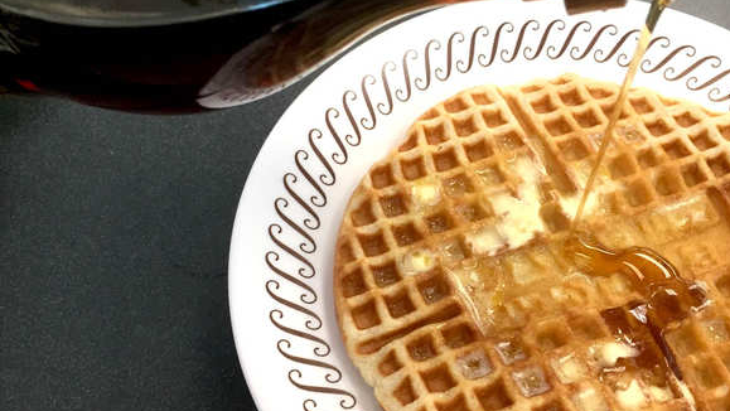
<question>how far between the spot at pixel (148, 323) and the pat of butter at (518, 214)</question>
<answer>14.2 centimeters</answer>
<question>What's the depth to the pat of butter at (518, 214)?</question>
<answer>44.3 centimeters</answer>
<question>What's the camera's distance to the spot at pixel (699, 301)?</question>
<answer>42.2 centimeters</answer>
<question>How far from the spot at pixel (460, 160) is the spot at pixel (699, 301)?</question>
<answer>10.3 centimeters</answer>
